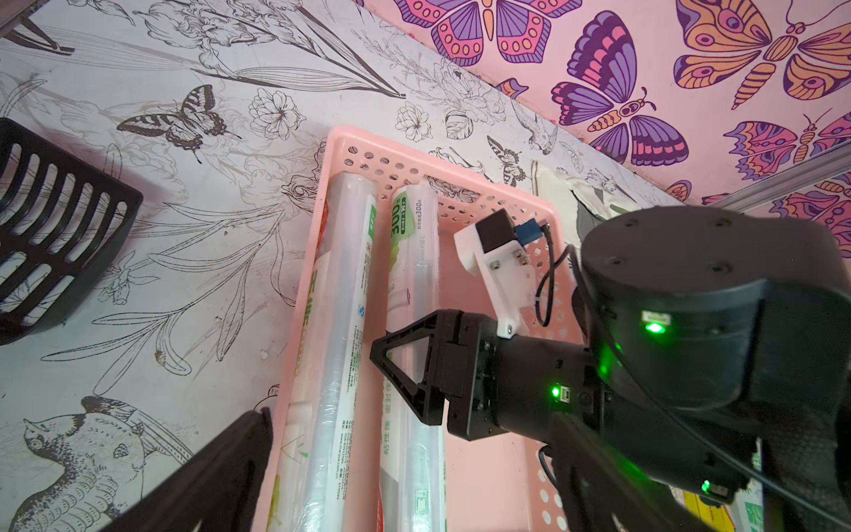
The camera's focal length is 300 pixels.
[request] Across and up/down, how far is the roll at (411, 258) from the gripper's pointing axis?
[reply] Left by 1 mm, down by 26 mm
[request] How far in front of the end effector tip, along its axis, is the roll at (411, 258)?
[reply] Roughly 167 mm
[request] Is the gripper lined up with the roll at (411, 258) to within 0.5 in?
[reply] No
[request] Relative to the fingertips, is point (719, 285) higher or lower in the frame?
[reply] Higher
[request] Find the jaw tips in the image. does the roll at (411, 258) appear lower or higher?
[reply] Higher
